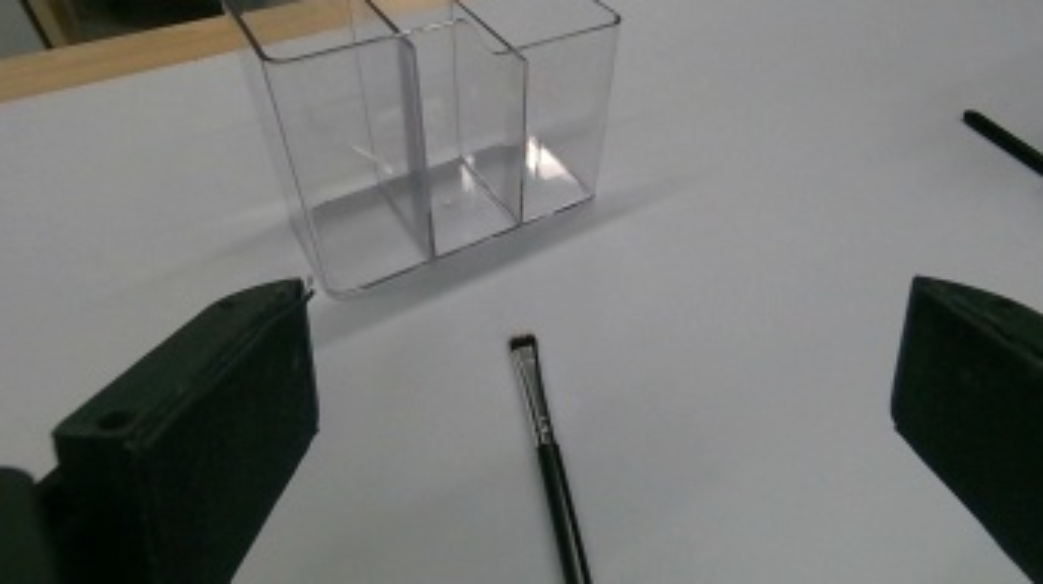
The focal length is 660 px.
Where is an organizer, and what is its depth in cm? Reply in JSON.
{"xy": [430, 50], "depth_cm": 20.5}
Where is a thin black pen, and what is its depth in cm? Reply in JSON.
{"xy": [524, 351], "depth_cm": 23.9}
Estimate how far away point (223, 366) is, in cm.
7.1
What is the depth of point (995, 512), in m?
0.081
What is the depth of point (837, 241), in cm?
29.1
